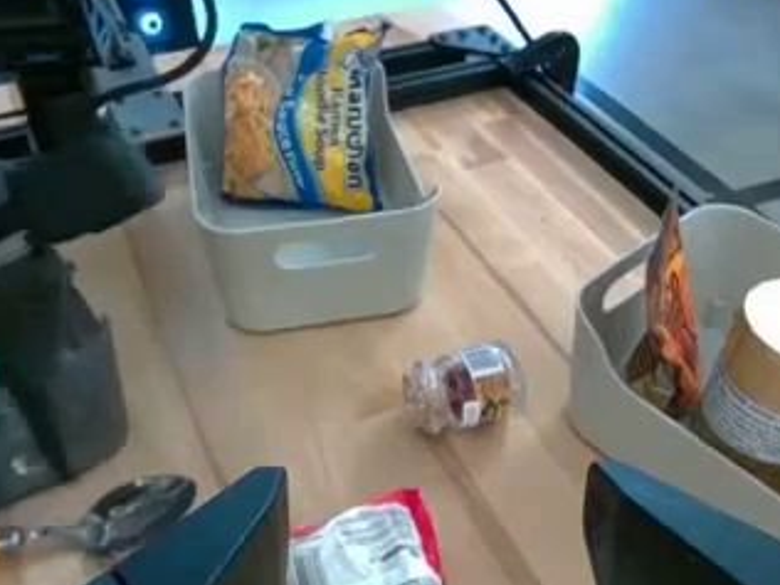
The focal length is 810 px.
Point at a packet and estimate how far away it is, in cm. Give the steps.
Location: (297, 77)
Endpoints: (224, 114), (367, 118)
Size in pixels = √((367 − 224)² + (118 − 114)²) = 143 px
Physical size ≈ 9.5 cm
Distance = focal length × physical size ÷ size in pixels = 810 × 9.5 ÷ 143 = 53.8 cm
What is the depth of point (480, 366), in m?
0.411
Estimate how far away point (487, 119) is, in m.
0.663
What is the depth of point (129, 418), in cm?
44.0
